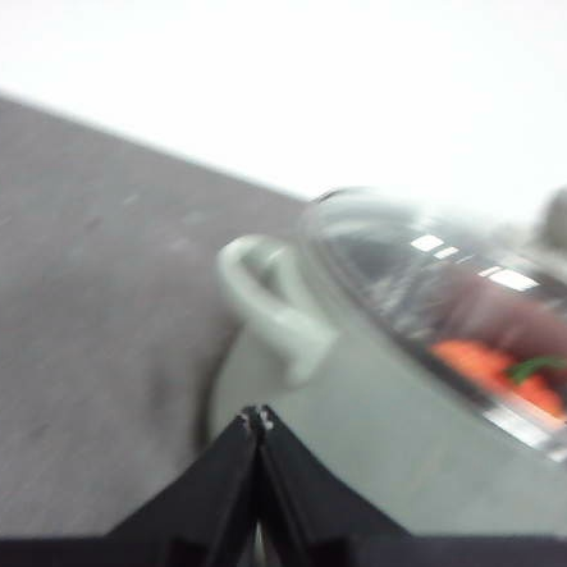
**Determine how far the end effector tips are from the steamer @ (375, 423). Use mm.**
89 mm

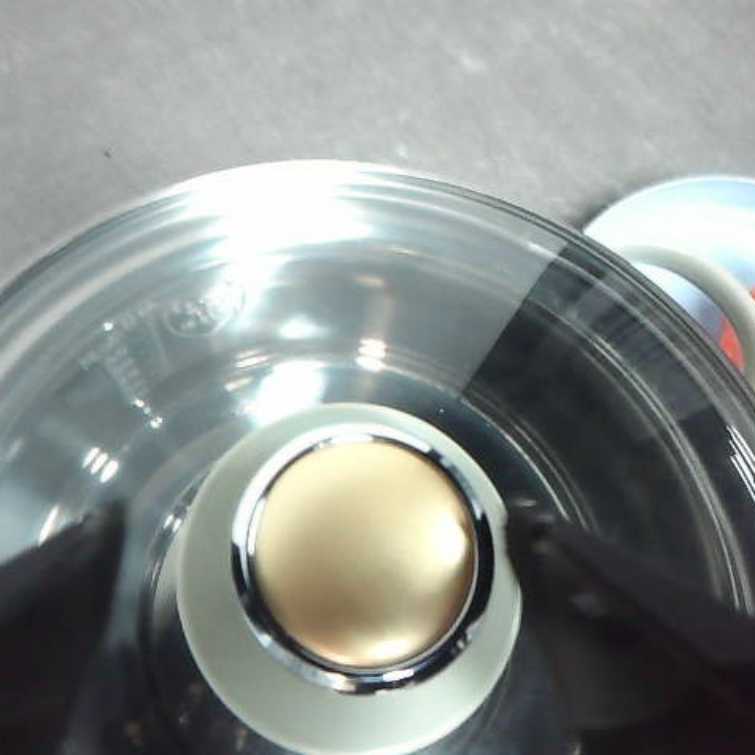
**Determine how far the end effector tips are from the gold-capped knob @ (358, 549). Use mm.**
9 mm

